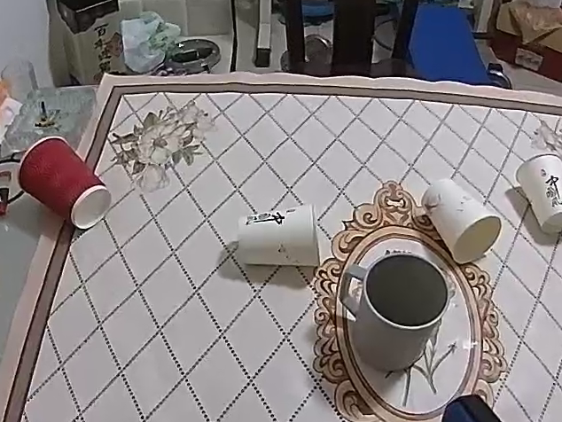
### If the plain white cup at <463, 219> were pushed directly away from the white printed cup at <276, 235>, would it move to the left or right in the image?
Right

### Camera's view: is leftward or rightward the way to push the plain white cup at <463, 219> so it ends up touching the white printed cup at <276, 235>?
Leftward

